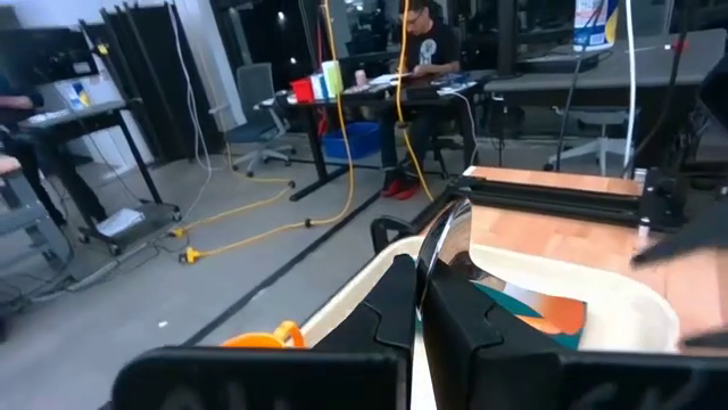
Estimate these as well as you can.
Does point [96, 70] sit beyond the 6.6 meters mark from the camera? Answer yes or no. -> no
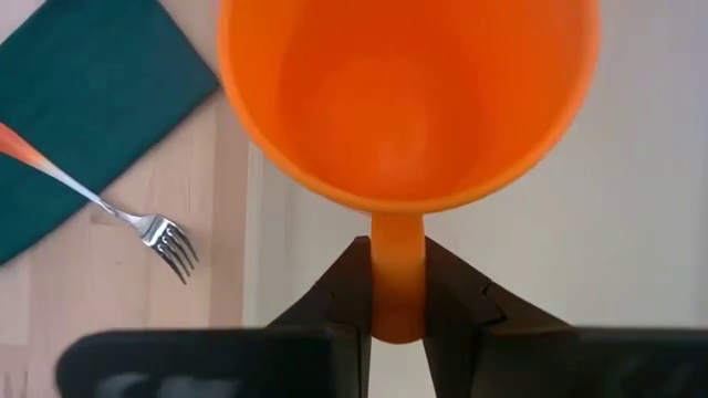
Does point [158, 165] sit beyond the 0.32 meters mark from the camera? Answer yes or no. -> no
